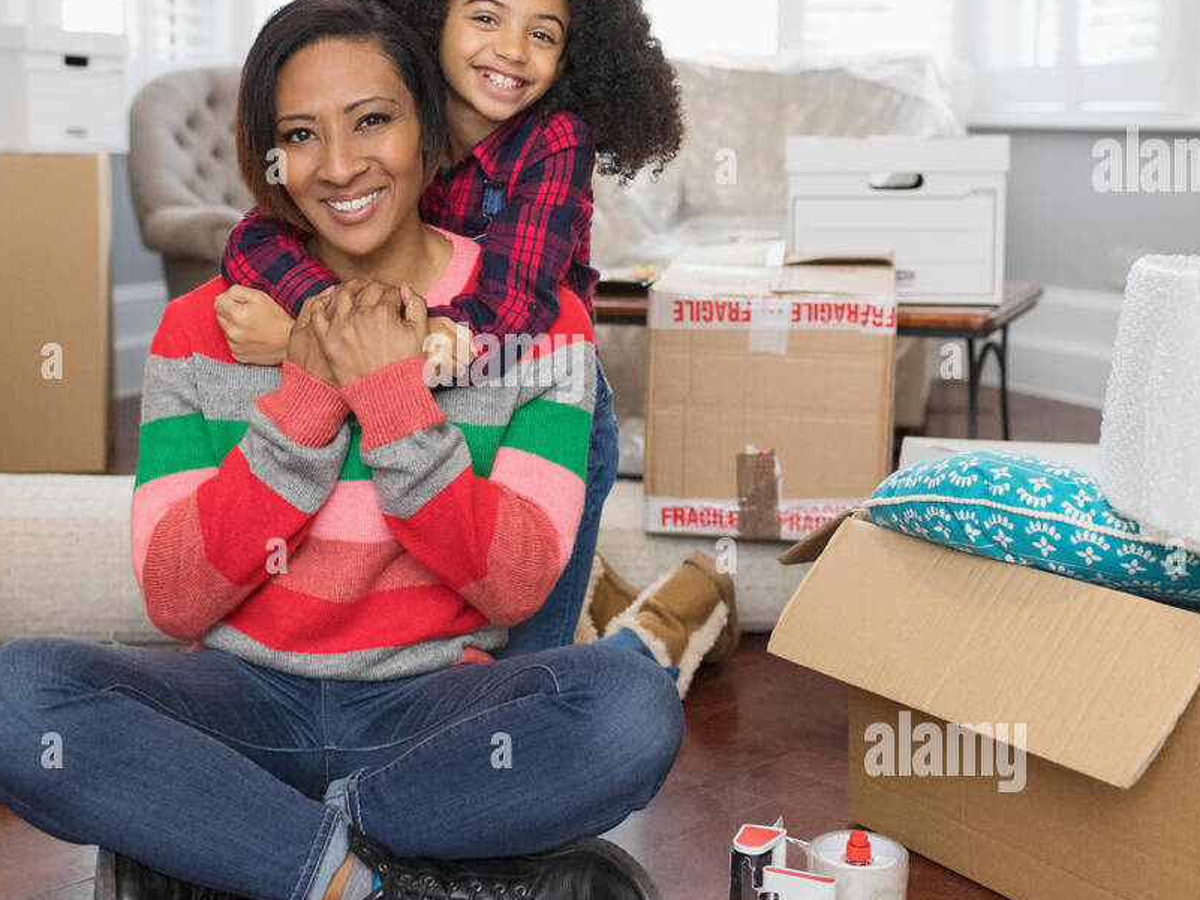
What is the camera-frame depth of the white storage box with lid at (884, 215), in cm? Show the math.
Edge pixels: (787, 221), (1006, 221)
Physical span across the view: about 35.5 cm
Apparent span = 1006 - 787 = 219 px
Focal length: about 1710 px
Depth = focal length * physical span / apparent span = 1710 * 35.5 / 219 = 277.2 cm
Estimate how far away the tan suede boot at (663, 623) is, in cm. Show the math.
Edge pixels: (699, 551), (681, 698)
Physical span across the view: about 19.8 cm
Apparent span = sqrt((699 - 681)^2 + (698 - 551)^2) = 148 px
Depth = focal length * physical span / apparent span = 1710 * 19.8 / 148 = 228.8 cm
